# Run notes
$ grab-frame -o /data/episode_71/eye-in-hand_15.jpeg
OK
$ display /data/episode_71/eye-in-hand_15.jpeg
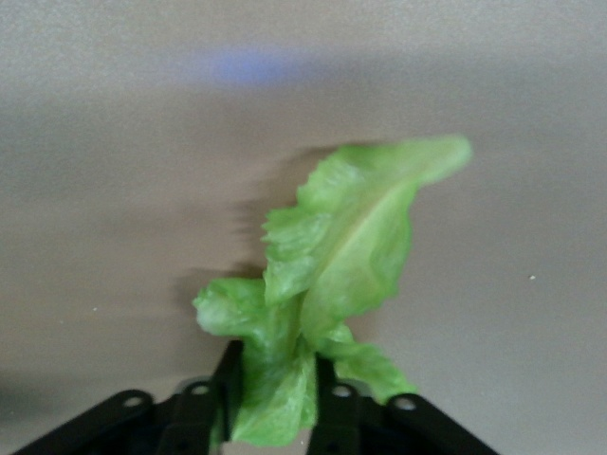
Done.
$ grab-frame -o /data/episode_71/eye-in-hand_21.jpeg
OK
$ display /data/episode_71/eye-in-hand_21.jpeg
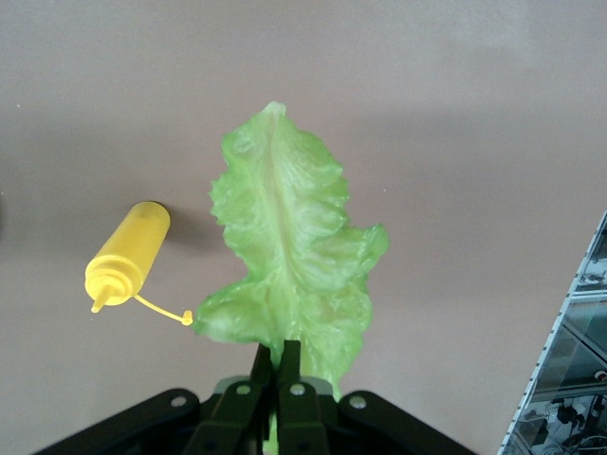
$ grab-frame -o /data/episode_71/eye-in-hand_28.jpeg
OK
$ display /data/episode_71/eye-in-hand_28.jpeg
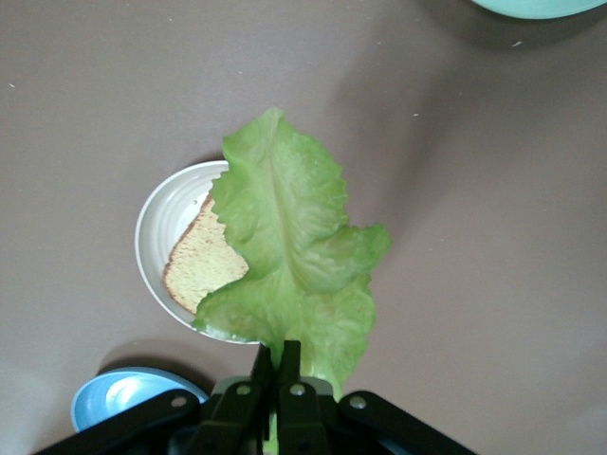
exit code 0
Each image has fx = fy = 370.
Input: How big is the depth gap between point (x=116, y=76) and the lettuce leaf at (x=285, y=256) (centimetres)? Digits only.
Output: 17.0
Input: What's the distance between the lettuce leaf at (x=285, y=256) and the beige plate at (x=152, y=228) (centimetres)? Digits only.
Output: 25.0
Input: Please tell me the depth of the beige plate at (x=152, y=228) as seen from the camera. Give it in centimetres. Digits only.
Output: 35.4
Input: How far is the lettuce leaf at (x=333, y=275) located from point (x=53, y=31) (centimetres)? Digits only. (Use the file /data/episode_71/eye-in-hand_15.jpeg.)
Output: 11.5
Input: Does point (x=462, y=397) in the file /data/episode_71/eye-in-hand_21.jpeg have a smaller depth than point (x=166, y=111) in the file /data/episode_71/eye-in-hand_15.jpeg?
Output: no
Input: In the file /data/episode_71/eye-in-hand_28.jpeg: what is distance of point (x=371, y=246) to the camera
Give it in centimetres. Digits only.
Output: 14.7
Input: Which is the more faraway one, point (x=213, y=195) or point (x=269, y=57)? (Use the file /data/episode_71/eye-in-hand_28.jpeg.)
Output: point (x=269, y=57)
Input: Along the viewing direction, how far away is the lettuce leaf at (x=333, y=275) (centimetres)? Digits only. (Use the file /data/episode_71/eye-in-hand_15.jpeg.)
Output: 12.6
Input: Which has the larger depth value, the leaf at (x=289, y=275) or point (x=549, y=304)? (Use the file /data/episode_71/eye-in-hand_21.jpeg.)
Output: point (x=549, y=304)
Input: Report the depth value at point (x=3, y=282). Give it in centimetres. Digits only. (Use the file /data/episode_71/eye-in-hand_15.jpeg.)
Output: 14.2
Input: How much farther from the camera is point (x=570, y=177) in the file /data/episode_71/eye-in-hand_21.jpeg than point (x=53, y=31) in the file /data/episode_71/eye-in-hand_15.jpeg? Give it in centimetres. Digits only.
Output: 39.3
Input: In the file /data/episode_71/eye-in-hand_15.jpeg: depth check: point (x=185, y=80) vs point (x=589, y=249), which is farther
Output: point (x=589, y=249)
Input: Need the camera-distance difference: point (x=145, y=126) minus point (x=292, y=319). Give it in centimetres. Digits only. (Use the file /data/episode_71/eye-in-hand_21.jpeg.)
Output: 24.8
